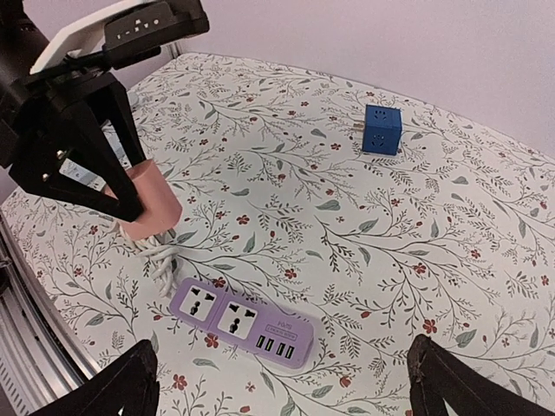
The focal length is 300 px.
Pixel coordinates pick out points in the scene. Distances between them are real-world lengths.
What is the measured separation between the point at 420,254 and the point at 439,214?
0.076m

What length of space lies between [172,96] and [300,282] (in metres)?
0.543

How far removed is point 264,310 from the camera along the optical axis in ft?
0.971

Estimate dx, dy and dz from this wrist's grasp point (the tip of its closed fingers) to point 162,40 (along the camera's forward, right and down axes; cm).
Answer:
(2.4, -5.6, -13.1)

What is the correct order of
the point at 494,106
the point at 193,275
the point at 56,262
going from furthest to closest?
1. the point at 494,106
2. the point at 56,262
3. the point at 193,275

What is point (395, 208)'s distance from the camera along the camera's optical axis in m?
0.396

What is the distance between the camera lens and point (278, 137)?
0.508 metres

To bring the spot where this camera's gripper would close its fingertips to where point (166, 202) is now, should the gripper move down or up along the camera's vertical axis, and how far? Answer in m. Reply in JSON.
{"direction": "up", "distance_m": 0.055}

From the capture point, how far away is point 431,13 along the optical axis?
0.407 metres

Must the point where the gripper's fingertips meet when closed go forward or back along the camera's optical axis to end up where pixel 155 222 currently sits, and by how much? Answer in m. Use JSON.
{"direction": "forward", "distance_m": 0.086}

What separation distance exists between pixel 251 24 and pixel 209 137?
0.349m

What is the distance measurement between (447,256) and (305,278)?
0.622 ft

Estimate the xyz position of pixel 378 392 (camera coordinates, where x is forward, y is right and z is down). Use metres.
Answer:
(0.256, 0.104, 0.195)

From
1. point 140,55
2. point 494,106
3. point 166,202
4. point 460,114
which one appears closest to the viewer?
point 140,55

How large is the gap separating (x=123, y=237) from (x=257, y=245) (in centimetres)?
21.0

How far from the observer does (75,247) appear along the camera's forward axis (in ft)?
1.317

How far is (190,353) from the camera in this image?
11.79 inches

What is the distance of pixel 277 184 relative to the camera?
0.442 m

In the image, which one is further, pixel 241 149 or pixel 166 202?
pixel 241 149

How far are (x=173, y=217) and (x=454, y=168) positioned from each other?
44.4 cm

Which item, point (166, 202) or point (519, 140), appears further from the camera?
point (519, 140)

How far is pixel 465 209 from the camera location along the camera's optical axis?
382 millimetres

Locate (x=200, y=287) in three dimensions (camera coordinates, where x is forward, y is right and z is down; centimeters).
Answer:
(31.7, -8.8, 9.1)

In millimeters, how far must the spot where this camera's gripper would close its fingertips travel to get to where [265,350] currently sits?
200

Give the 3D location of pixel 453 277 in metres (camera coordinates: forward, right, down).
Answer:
(0.323, 0.220, 0.090)

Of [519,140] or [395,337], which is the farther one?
[519,140]

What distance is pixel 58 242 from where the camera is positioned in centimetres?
41.1
